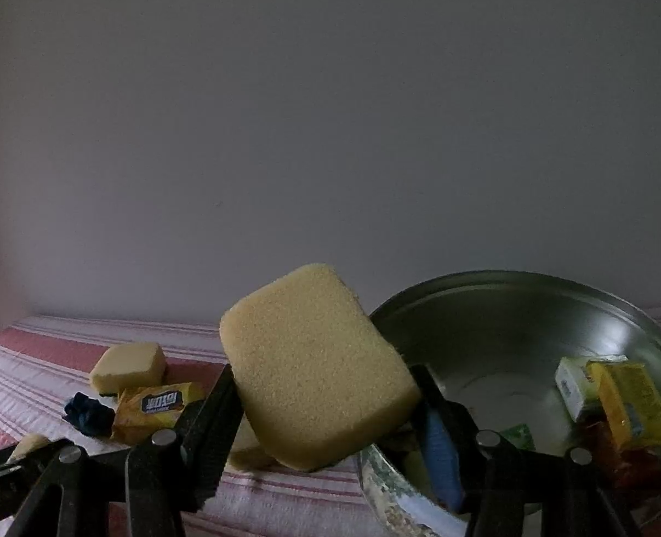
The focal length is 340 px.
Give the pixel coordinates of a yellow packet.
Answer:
(635, 406)

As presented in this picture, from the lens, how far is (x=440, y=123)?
0.937ft

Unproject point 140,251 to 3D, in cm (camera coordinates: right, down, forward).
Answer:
(-25.7, -2.5, 40.6)

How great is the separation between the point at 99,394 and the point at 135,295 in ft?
0.70

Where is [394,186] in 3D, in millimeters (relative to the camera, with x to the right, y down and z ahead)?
(63, -82, 325)

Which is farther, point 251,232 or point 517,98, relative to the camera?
point 251,232

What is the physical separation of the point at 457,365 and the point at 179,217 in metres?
0.34

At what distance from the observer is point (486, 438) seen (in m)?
0.07

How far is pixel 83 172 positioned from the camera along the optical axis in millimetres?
365

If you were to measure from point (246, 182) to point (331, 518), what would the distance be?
1.043 ft

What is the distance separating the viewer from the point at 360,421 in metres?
0.09

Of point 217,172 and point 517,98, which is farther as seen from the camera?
point 217,172

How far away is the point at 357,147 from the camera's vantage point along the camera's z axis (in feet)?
1.03

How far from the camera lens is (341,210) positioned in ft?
1.14

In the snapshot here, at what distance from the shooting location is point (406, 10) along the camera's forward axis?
9.14 inches

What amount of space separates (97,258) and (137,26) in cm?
33.7

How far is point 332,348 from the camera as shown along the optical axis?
11.0cm
